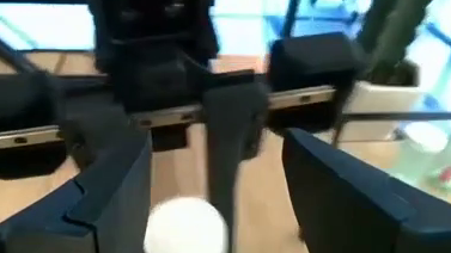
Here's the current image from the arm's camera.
Say whether the pale bluish bottle at [425, 139] is less than 20 in from the pincer tips. True or false?
true
